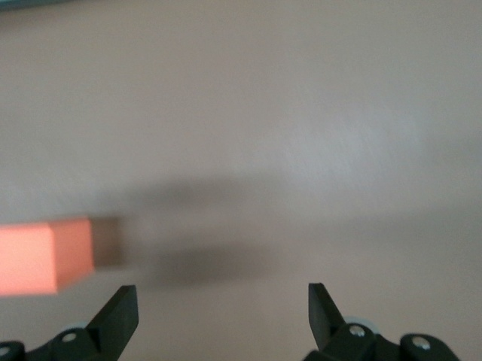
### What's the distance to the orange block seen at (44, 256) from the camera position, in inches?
10.3 inches

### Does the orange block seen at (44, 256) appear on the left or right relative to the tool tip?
Left

